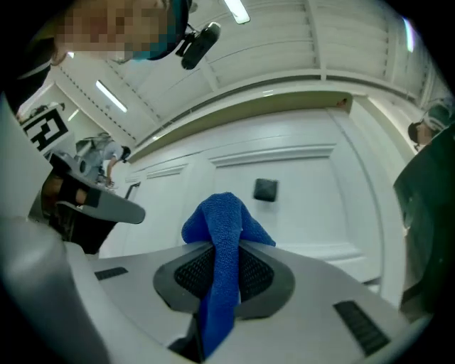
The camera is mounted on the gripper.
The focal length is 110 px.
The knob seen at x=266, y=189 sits 13.1 centimetres from the camera.
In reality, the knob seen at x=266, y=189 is 2.9 centimetres wide.
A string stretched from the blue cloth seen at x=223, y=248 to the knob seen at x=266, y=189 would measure 8.5 centimetres.
